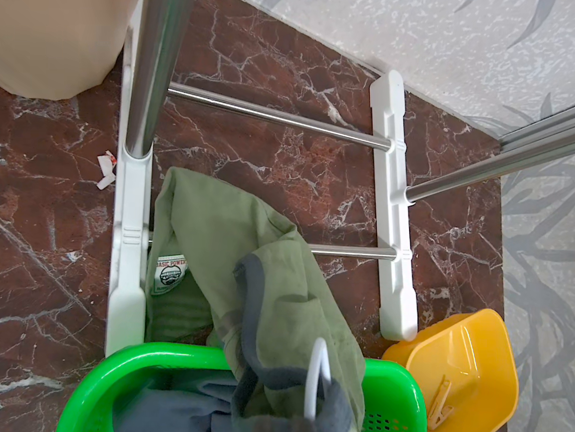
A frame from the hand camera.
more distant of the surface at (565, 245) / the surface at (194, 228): the surface at (565, 245)
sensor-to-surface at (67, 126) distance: 0.35 meters
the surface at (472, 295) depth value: 0.62 meters
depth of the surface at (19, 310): 0.30 meters
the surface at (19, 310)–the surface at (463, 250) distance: 0.66 meters
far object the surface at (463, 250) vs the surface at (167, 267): the surface at (463, 250)
